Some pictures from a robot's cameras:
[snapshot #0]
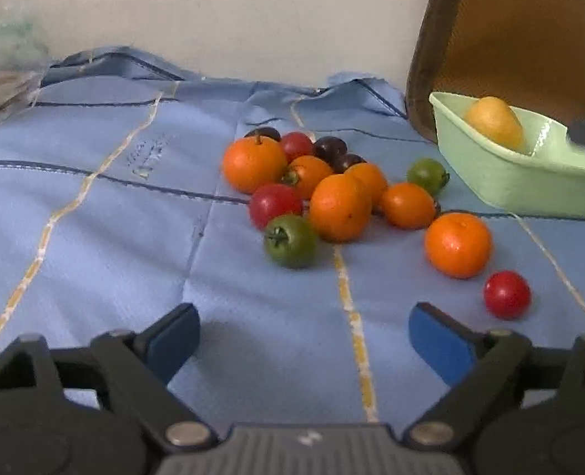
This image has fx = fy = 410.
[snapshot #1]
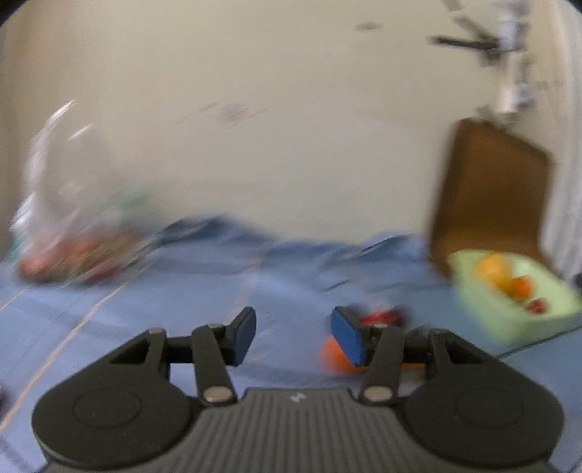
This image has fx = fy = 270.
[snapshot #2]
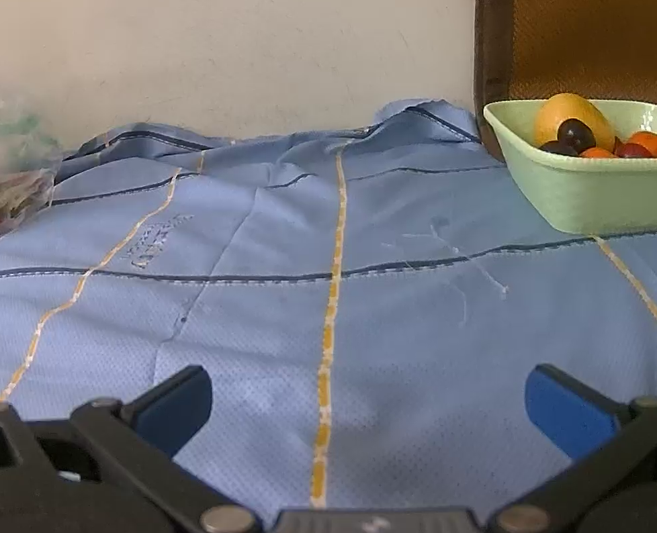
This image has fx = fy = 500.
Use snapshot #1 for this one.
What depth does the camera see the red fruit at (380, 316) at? Approximately 23.0cm.
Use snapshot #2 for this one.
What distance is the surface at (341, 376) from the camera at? About 19.0cm.
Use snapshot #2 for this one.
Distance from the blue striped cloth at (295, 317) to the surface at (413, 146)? 30.5cm
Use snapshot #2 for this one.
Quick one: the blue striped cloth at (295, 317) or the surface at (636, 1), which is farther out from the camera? It would be the surface at (636, 1).
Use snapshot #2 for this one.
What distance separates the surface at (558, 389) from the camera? The depth is 10.8cm.
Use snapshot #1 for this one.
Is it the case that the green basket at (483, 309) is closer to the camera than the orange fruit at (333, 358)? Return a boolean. false
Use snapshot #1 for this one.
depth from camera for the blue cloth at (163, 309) 24.7cm.
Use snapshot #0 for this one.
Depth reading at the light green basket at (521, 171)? Somewhere near 26.1cm.
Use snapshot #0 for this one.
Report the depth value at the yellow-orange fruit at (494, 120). That's 33.9cm.
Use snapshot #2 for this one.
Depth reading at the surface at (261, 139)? 49.2cm, roughly.
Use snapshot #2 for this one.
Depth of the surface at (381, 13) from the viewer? About 44.6cm from the camera.
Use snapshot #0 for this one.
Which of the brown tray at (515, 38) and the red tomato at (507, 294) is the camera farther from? I think the brown tray.
